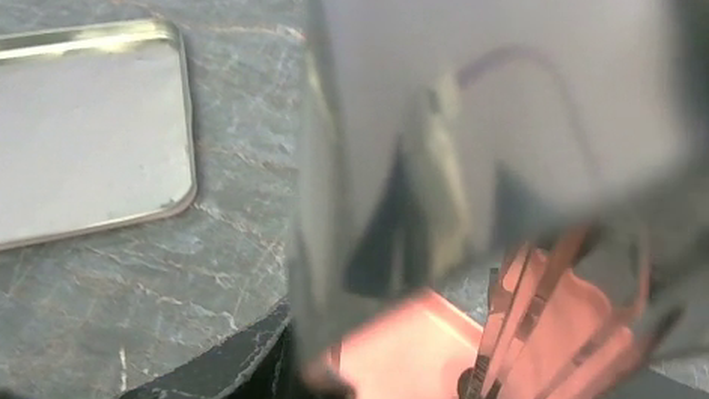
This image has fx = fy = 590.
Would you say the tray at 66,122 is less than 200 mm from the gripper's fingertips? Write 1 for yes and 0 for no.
0
